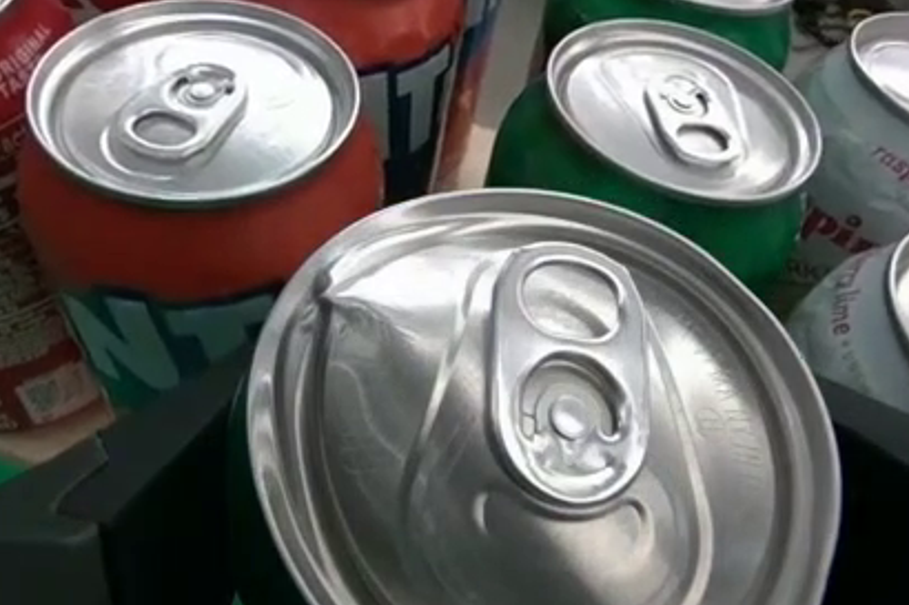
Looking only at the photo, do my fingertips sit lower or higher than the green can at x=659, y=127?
The fingertips are lower in the photo.

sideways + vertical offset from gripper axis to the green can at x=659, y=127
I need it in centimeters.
The in-plane displacement from the gripper axis to the green can at x=659, y=127 amounts to 3.1 cm right and 3.0 cm up.

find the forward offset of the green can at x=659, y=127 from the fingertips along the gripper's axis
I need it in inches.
The along-axis distance from the fingertips to the green can at x=659, y=127 works out to 1.6 in.

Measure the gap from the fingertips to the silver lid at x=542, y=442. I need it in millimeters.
Straight-line range from the fingertips to the silver lid at x=542, y=442: 42 mm.

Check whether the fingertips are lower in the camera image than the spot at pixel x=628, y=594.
No.

